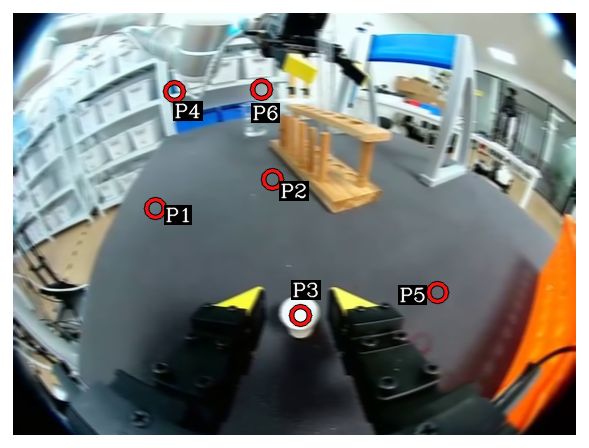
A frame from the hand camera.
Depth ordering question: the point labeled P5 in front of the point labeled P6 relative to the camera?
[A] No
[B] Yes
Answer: [B] Yes
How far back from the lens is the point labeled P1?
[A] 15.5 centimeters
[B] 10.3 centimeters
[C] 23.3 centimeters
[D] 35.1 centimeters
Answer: [C] 23.3 centimeters
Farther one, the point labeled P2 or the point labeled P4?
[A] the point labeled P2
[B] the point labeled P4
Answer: [B] the point labeled P4
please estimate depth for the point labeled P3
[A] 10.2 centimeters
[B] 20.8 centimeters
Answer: [A] 10.2 centimeters
